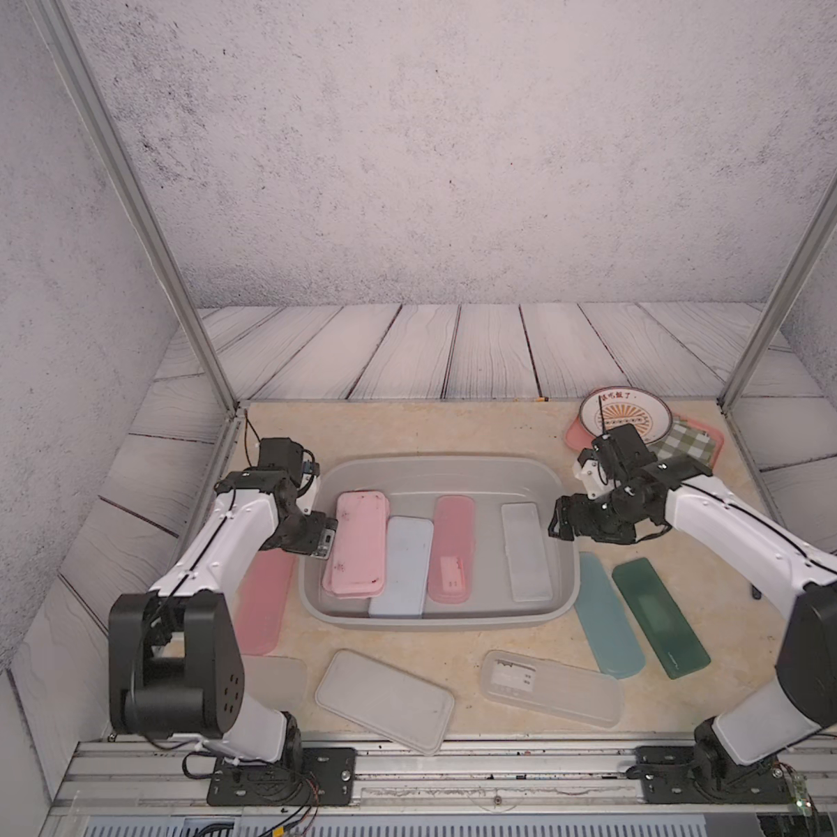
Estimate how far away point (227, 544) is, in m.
0.53
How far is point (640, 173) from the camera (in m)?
0.89
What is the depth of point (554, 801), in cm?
73.5
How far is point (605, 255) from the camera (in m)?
1.00
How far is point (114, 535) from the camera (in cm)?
84.2
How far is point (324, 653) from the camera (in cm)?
86.1
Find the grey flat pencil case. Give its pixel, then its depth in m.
(416, 711), 0.782 m
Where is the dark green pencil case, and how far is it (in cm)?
(681, 653), 83.9 cm
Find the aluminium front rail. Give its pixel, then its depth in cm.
(552, 785), 74.1 cm
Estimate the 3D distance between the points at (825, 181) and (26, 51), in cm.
120.5
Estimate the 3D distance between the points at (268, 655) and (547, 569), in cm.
49.2
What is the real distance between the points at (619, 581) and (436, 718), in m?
0.39
